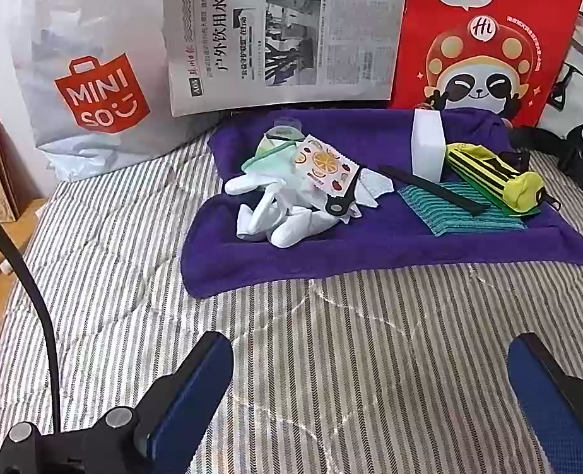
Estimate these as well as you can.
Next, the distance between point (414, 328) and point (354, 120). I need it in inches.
10.4
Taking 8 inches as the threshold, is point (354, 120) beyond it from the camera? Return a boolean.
true
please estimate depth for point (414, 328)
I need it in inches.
11.8
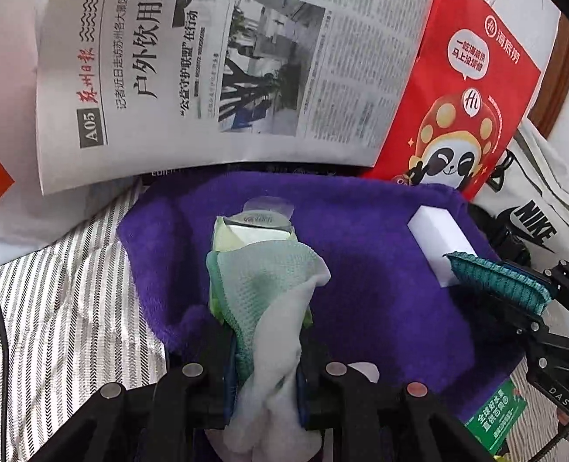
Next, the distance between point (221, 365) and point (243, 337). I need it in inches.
0.7
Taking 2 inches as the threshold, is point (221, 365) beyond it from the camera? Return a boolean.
true
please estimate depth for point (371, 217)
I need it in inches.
9.8
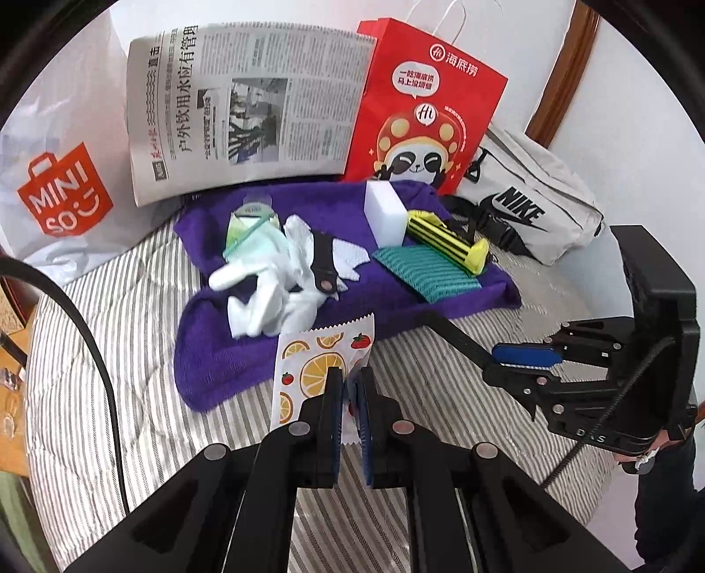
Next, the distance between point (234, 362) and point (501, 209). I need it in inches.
18.7
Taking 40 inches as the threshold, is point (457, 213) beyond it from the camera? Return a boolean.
false
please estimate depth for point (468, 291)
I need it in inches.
10.6
